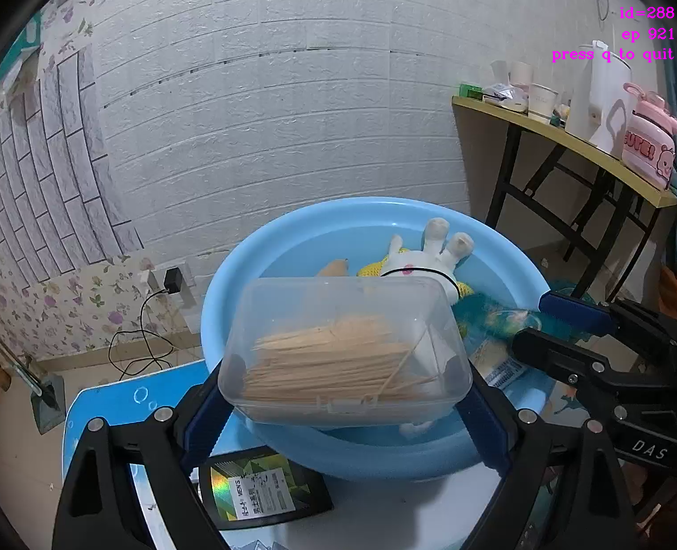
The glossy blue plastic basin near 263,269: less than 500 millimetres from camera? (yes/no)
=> Yes.
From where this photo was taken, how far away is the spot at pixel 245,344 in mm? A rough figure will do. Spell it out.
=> Ninety-seven millimetres.
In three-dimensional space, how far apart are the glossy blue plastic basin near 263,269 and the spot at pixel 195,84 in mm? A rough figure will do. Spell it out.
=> Five hundred four millimetres.
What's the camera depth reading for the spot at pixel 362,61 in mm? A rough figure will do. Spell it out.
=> Four hundred eighty-two millimetres.
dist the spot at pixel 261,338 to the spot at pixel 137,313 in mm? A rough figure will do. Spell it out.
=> Nine hundred two millimetres.
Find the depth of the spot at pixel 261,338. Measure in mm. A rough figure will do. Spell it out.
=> One hundred millimetres.
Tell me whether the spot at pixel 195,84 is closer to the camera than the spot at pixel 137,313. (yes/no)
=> Yes.
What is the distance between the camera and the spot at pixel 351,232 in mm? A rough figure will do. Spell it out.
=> Two hundred seventy-six millimetres.
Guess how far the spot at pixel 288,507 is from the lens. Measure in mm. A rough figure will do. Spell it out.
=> One hundred twenty-four millimetres.
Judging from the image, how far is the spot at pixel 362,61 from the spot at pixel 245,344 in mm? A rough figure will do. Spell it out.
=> Six hundred fifty-two millimetres.
